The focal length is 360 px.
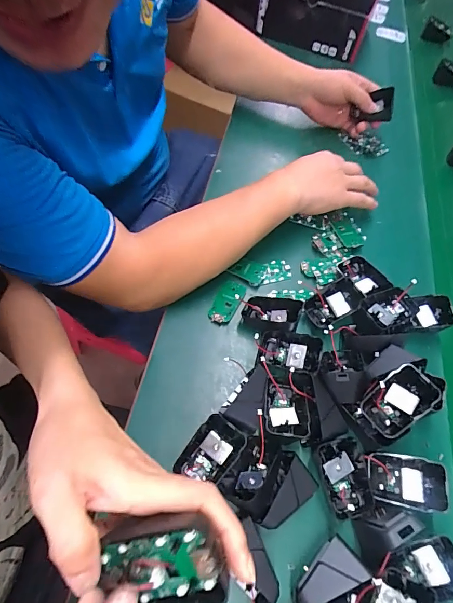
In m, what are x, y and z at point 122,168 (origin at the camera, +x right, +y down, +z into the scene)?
(-0.136, -0.173, 0.474)

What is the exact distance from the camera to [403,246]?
1.891 feet

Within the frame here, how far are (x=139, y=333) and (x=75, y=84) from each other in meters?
0.350

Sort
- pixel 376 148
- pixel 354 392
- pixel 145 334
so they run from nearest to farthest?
pixel 354 392
pixel 145 334
pixel 376 148

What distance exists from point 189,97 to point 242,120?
683 millimetres

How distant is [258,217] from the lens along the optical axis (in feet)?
1.476

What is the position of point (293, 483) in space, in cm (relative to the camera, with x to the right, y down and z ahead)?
(6.1, 16.7, 33.4)

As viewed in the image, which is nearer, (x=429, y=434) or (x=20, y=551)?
(x=20, y=551)

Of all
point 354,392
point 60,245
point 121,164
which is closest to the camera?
point 60,245

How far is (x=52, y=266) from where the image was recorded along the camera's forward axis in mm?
350

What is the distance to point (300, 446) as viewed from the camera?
38.0 cm

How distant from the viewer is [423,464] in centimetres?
35.7

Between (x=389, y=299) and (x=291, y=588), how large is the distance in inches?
12.64

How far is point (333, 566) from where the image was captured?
30.4 cm

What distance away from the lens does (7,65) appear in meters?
0.275

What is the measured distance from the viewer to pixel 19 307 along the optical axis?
1.018 ft

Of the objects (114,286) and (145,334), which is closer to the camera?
(114,286)

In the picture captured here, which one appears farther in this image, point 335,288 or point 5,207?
point 335,288

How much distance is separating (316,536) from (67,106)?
18.68 inches

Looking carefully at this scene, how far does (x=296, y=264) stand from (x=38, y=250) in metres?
0.319

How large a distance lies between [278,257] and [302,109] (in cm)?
34.8

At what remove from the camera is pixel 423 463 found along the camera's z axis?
1.174 feet

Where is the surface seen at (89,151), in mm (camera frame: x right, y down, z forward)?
(-151, -166, 401)
